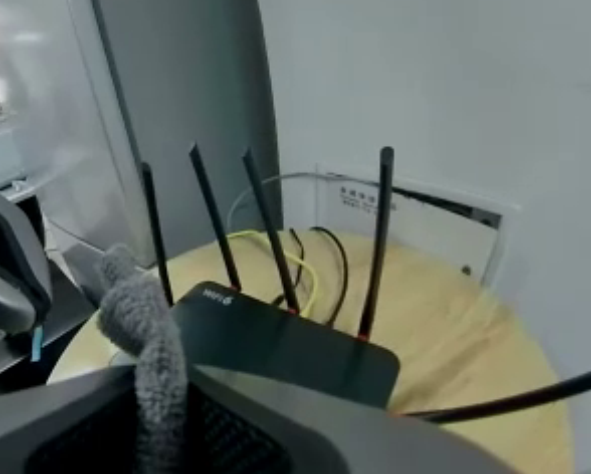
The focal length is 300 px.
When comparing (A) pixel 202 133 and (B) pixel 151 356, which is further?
(A) pixel 202 133

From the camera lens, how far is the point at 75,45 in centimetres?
30.3

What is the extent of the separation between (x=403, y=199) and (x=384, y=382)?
0.302 metres

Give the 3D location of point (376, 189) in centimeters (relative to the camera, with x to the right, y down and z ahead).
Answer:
(13.5, -7.5, 53.0)

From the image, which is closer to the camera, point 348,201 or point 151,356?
point 151,356

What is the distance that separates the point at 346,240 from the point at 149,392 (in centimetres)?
48.5

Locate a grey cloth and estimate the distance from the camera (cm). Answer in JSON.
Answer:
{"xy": [147, 376], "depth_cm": 8.3}

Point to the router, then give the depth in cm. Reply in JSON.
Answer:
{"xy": [288, 340], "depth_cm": 31.4}

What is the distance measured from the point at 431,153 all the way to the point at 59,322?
88.9 centimetres

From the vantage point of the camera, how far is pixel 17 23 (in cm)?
31.6

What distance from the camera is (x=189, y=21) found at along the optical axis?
0.488m

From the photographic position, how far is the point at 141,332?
0.092 m

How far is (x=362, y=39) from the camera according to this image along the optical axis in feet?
1.421

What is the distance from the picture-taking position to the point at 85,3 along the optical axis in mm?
285

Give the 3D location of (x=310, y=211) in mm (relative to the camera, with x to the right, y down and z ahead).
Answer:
(32, -51, 650)

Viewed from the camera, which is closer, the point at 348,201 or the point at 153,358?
the point at 153,358

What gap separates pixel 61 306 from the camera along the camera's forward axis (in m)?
0.666

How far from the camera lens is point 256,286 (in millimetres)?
447

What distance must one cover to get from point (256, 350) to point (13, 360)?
669mm
